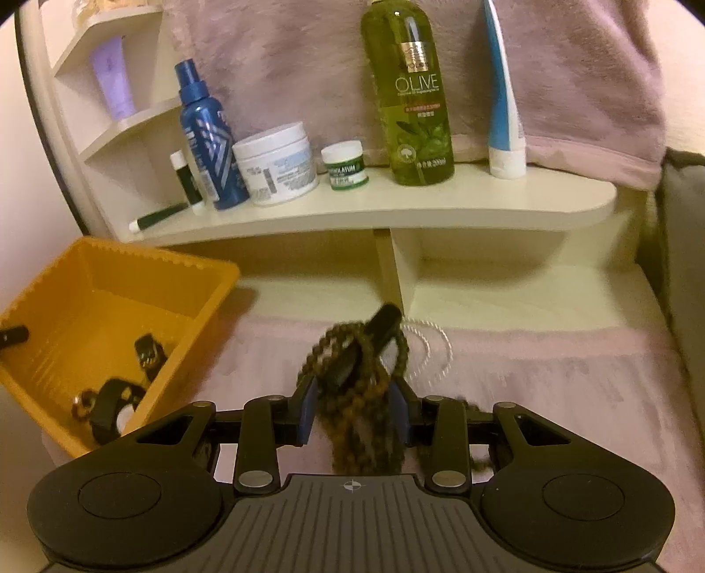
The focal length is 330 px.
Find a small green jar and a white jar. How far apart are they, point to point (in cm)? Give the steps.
Small green jar: at (348, 165), depth ~ 23.0 cm
White jar: at (276, 163), depth ~ 23.3 cm
Difference across the image ~ 5.6 cm
Depth difference = 23.3 - 23.0 = 0.3 cm
Distance = sqrt(difference across the image**2 + depth difference**2) = sqrt(5.6**2 + 0.3**2) = 5.6 cm
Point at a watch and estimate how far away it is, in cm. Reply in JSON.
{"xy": [115, 406], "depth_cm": 18.8}
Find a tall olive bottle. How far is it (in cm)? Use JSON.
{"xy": [414, 88], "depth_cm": 17.2}
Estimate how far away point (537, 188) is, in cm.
18.0
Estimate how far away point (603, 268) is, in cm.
25.0
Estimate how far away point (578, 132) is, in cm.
17.6
